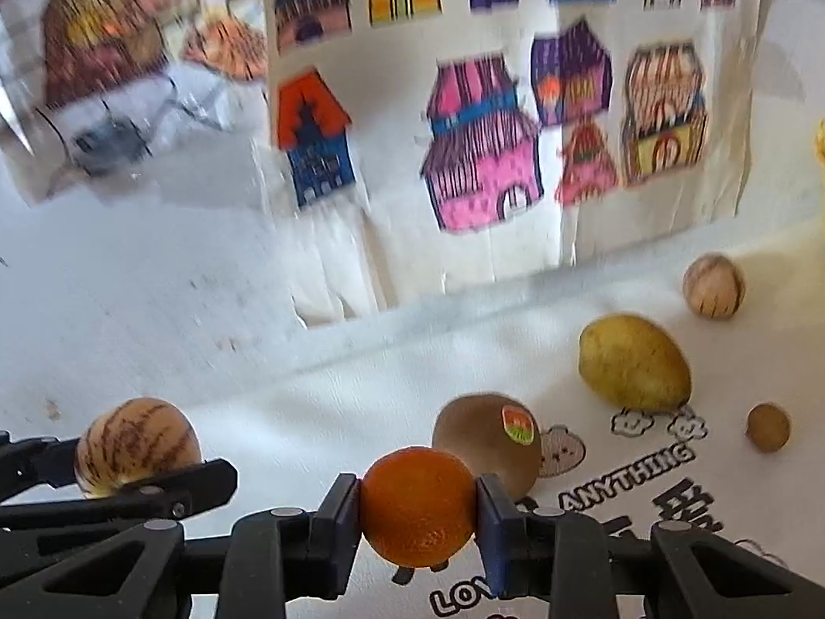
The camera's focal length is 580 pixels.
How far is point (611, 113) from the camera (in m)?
0.34
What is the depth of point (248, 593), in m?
0.07
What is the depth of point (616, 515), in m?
0.28
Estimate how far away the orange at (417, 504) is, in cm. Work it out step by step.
True size ≈ 3.0 cm
Endpoints: (417, 446), (417, 567)
Size in pixels = 567 - 446 = 121 px
Distance from the camera = focal length * true size / size in pixels = 580 * 3.0 / 121 = 14.4 cm
